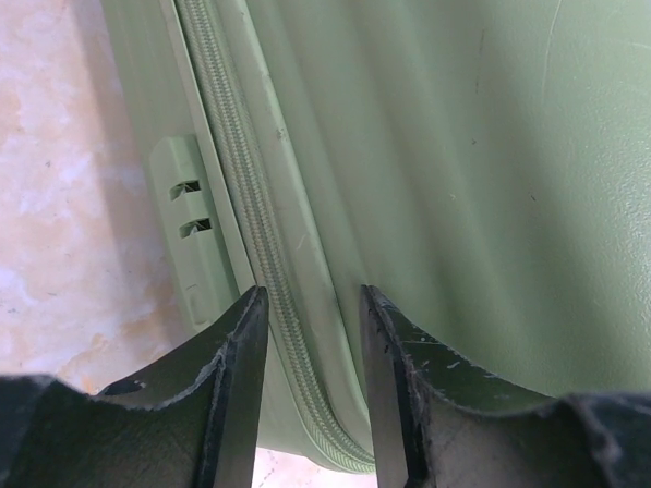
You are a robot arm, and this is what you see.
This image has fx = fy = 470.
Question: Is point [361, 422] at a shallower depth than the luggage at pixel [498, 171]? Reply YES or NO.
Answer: NO

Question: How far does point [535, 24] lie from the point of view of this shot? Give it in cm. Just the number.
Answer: 11.9

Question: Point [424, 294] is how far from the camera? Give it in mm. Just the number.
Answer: 137

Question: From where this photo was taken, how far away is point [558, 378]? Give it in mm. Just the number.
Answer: 117

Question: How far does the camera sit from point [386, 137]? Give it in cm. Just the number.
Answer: 14.1

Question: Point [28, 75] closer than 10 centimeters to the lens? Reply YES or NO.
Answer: NO

